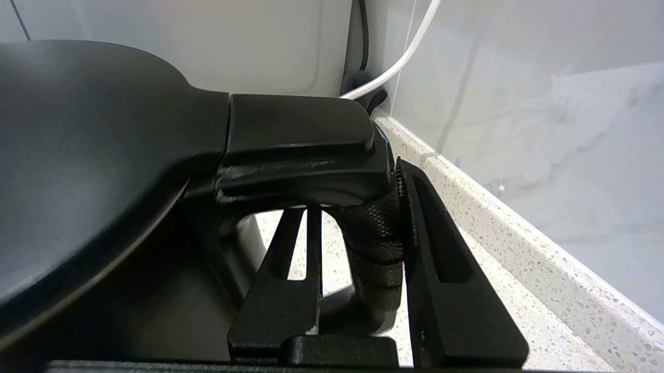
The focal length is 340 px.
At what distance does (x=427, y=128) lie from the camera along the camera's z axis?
38.9 centimetres

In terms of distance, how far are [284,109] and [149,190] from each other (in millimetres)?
39

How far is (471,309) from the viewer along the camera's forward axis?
0.235ft

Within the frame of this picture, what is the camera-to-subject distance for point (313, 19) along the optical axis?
1.219 feet

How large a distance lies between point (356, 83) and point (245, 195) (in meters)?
0.394

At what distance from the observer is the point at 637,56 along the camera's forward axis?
8.16 inches

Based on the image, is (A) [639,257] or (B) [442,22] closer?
(A) [639,257]

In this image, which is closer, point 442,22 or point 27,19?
point 27,19

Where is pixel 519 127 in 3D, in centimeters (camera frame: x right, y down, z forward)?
(16.1, -5.3, 28.8)

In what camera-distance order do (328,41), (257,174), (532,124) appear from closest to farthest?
(257,174) → (532,124) → (328,41)

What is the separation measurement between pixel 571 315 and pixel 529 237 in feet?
0.222

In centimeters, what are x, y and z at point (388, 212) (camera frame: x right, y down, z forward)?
(1.7, 0.7, 10.3)

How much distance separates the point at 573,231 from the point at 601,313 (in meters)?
0.062

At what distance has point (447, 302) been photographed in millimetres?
73

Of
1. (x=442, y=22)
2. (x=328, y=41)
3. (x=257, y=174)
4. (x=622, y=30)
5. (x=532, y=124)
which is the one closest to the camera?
(x=257, y=174)

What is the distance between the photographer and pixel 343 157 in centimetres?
8.4

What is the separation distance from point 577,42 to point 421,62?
0.161 m

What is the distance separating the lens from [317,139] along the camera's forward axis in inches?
3.25

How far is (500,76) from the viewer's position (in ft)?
0.958

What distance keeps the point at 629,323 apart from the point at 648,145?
124 mm

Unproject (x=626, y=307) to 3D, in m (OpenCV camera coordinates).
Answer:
(0.210, 0.085, 0.236)

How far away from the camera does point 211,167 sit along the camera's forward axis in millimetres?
79

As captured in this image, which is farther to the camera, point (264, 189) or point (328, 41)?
point (328, 41)
